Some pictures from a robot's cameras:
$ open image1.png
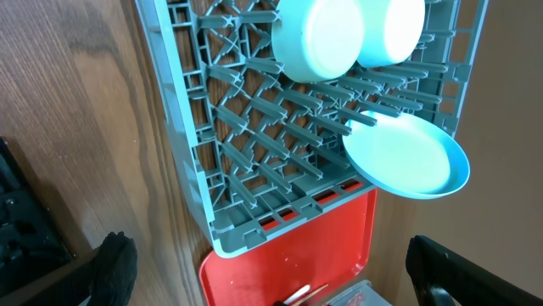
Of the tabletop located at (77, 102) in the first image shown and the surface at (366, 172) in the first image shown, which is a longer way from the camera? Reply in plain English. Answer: Of the tabletop located at (77, 102) in the first image shown and the surface at (366, 172) in the first image shown, the one farther from the camera is the surface at (366, 172) in the first image shown.
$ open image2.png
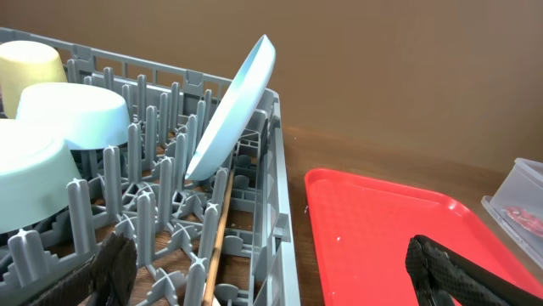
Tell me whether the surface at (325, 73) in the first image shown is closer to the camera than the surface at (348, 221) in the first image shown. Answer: Yes.
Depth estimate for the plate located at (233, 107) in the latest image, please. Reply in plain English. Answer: The plate located at (233, 107) in the latest image lies at roughly 0.235 metres from the camera.
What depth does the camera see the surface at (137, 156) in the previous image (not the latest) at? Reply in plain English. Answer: The image puts the surface at (137, 156) in the previous image (not the latest) at a depth of 0.344 metres.
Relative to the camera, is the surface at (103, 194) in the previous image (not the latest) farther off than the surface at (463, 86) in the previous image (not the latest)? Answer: No.
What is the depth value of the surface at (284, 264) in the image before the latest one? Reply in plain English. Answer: From the lens, the surface at (284, 264) in the image before the latest one is about 0.568 metres away.
